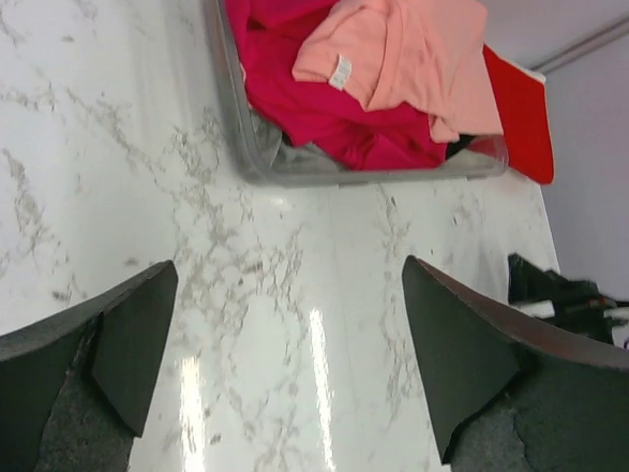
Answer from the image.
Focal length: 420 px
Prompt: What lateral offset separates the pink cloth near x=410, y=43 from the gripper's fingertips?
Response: 14.5 centimeters right

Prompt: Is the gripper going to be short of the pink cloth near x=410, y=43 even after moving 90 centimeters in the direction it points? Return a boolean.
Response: false

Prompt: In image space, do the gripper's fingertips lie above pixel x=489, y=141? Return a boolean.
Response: false

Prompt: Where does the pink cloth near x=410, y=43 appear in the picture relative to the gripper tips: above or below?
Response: above

